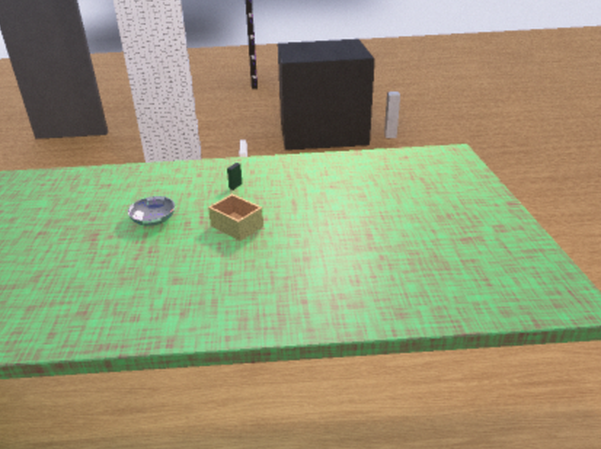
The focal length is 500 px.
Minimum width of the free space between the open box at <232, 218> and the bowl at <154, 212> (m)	0.08
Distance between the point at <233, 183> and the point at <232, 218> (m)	0.19
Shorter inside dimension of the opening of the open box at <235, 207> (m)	0.06
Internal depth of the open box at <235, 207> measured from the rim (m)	0.04
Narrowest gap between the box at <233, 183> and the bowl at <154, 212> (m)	0.14
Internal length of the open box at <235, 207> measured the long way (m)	0.08
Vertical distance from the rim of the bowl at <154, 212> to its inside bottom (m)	0.02
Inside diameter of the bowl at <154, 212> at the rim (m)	0.09
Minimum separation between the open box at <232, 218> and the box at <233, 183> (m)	0.09
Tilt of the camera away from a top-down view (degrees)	57
